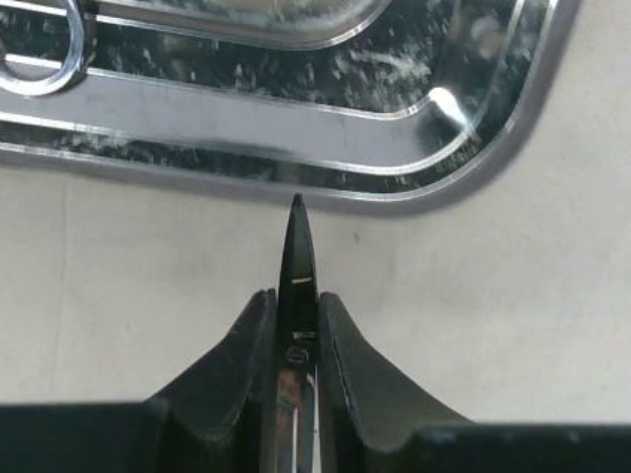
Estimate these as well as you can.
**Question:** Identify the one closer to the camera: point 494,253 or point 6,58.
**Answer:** point 6,58

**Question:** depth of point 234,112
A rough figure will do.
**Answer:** 141 mm

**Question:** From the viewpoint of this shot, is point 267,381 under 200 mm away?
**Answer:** yes

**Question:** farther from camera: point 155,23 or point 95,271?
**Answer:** point 95,271

